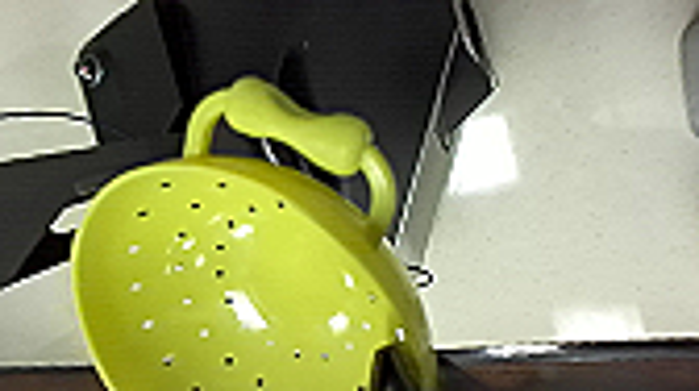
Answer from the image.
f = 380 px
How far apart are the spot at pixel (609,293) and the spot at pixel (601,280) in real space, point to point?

Approx. 2.8 cm.

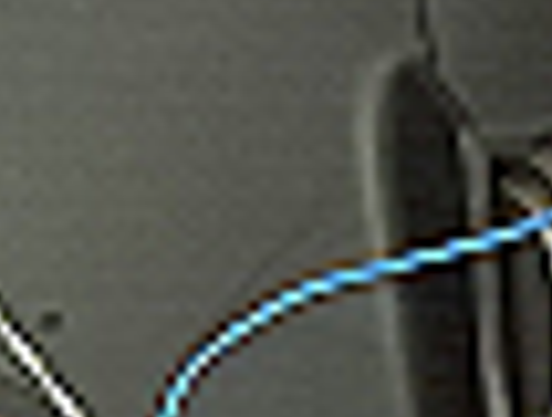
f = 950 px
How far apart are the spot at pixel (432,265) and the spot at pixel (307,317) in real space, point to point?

Approx. 5.8 cm.

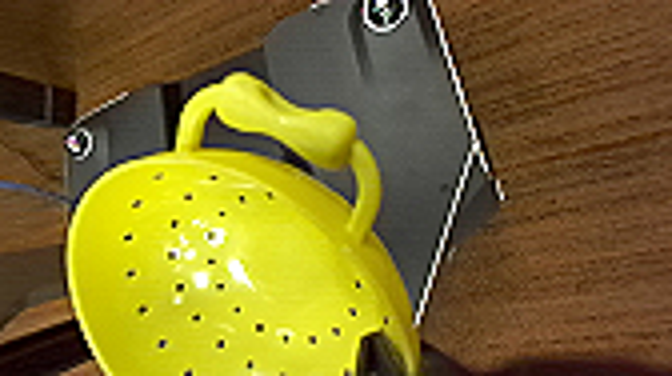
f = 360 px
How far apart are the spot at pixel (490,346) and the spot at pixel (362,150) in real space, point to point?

Approx. 60.9 cm.

